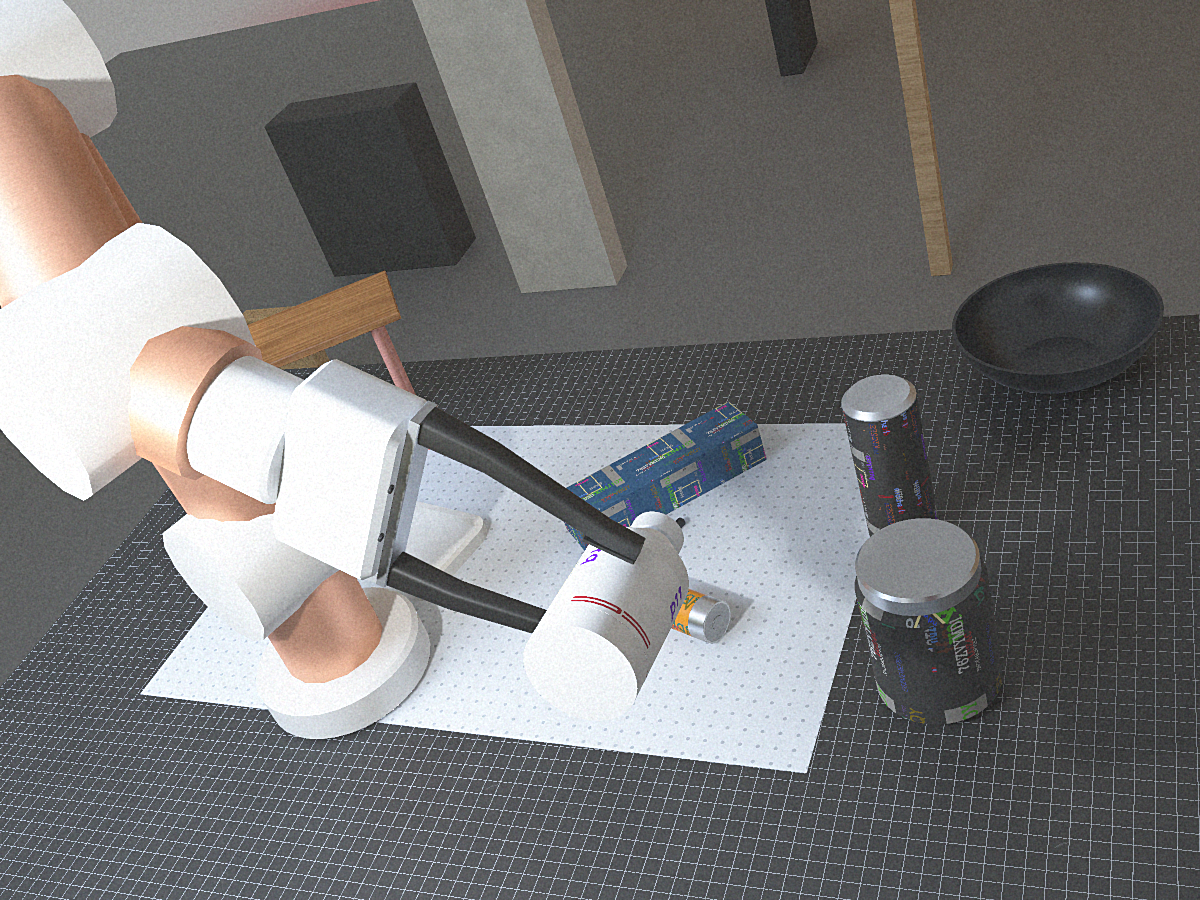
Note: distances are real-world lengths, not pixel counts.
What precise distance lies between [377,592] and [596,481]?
20.4cm

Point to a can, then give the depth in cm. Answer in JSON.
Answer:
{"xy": [888, 451], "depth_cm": 90.0}

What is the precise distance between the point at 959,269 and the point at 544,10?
1060 mm

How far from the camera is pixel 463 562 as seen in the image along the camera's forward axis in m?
1.104

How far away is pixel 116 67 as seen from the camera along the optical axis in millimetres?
6402

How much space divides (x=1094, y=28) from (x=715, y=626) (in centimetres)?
312.3

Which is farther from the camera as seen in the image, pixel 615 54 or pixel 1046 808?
pixel 615 54

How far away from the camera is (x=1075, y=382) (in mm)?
1007

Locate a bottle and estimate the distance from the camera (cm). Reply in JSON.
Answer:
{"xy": [609, 624], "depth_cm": 59.2}

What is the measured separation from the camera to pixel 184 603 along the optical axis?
117.7 cm

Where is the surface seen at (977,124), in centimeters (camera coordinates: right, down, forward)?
(96.0, -82.8, 322.6)

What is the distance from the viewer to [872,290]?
9.024 ft

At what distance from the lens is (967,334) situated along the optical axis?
110.6cm

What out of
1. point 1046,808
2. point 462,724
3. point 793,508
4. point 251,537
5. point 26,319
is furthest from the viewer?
point 793,508

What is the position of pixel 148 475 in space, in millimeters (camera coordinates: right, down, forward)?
(-1074, 61, 3015)

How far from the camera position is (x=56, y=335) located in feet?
2.077

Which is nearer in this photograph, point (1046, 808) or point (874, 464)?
point (1046, 808)

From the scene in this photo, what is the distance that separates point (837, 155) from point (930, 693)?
8.875 feet

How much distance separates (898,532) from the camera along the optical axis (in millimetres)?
811
